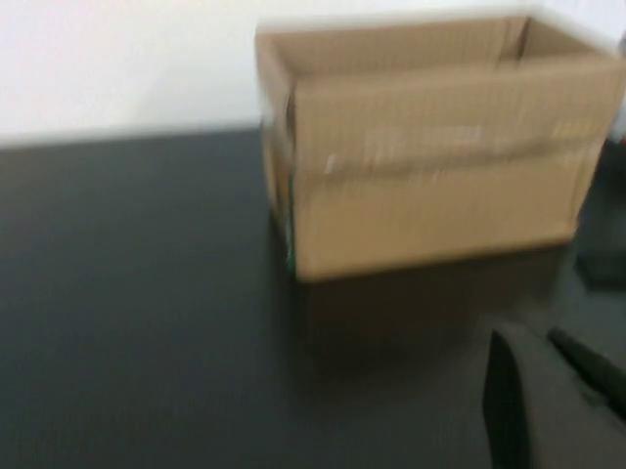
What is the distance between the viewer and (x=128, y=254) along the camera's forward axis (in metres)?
0.394

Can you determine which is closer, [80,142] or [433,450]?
[433,450]

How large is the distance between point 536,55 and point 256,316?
259 millimetres

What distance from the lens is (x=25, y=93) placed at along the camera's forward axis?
1.727 feet

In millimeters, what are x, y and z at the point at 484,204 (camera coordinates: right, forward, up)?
(109, 370, 27)

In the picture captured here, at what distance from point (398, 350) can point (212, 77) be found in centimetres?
34.4

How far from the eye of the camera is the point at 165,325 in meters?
0.337

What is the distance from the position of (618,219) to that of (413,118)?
0.207 meters

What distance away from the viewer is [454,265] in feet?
1.261

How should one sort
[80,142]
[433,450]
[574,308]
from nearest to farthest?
[433,450] → [574,308] → [80,142]

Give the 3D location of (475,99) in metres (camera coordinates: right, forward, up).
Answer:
(0.089, 0.318, 0.079)

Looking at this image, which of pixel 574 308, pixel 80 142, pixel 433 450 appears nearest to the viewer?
pixel 433 450

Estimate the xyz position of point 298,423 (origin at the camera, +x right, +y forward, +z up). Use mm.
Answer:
(-5, 280, -83)

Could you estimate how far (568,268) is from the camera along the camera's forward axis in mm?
381

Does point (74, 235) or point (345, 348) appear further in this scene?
point (74, 235)

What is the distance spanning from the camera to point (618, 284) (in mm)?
369

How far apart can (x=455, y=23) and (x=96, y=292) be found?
0.294 m

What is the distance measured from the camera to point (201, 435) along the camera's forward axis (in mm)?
275

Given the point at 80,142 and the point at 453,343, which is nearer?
the point at 453,343

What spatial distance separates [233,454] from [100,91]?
15.42 inches

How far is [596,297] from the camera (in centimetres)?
35.7

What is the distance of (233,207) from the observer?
0.445 meters

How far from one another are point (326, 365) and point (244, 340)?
0.160 ft
